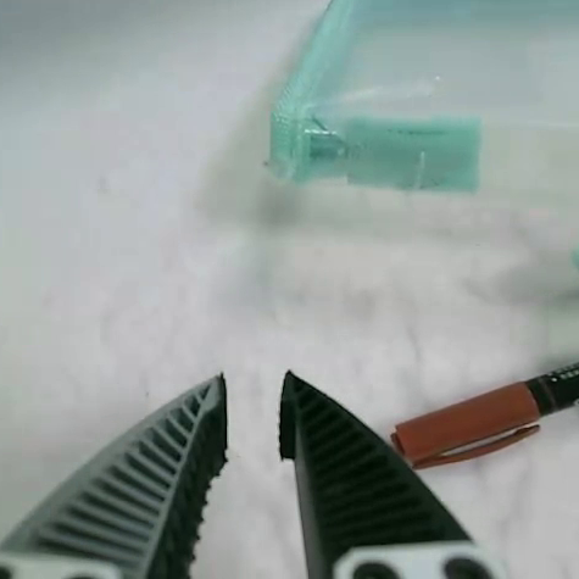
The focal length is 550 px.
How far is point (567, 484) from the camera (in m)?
0.153
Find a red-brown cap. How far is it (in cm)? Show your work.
Pixel: (468, 429)
Endpoints: (458, 404), (476, 456)
Span in the image = sqrt((476 - 458)**2 + (456 - 404)**2) = 55 px
Actual span ~ 1.6 cm
Depth = focal length * actual span / span in the image = 550 * 1.6 / 55 = 16.0 cm
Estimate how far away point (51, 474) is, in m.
0.188
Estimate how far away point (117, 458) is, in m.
0.101
